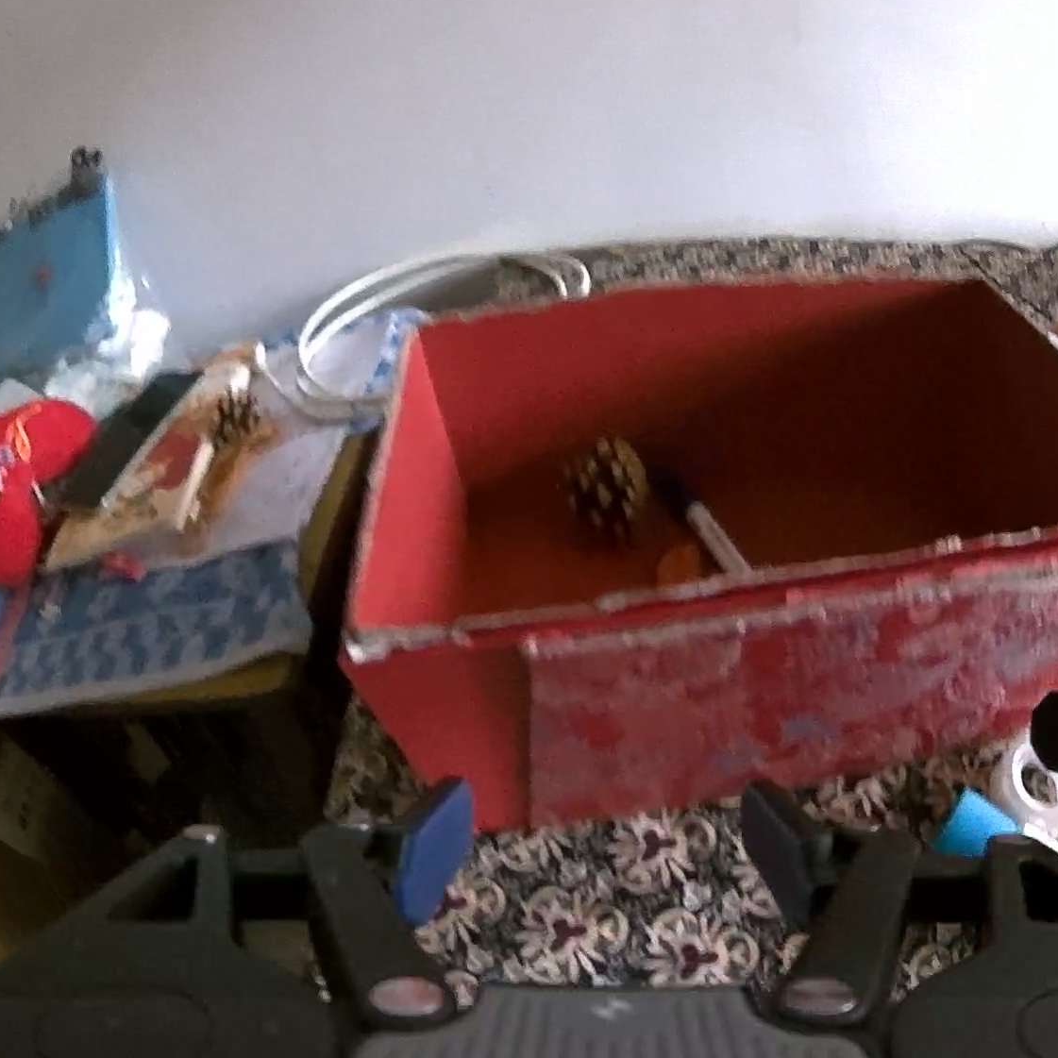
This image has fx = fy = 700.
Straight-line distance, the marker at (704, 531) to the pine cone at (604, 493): 2 in.
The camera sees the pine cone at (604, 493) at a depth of 13 in.
